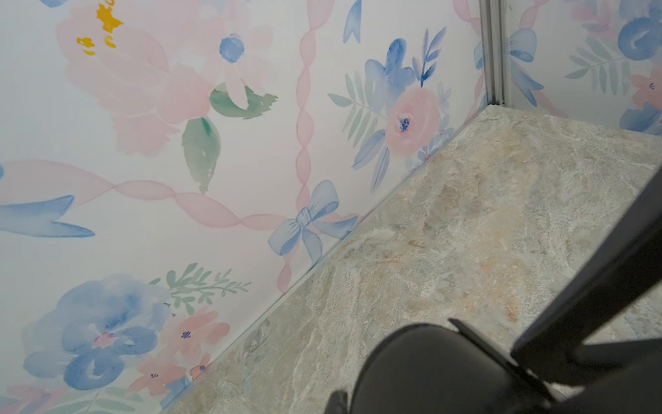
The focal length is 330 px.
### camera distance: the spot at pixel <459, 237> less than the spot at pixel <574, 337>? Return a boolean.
False

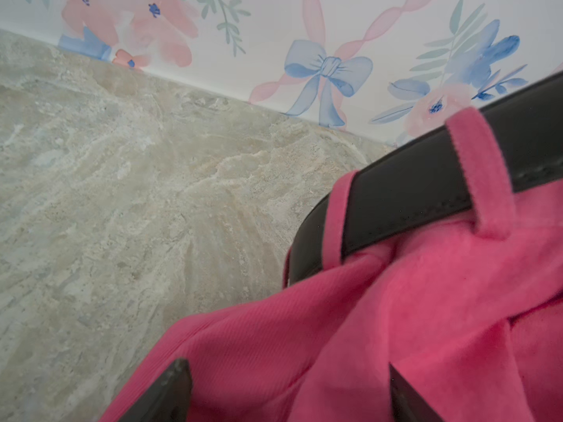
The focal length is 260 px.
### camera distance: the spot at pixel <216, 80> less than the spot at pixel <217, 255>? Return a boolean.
False

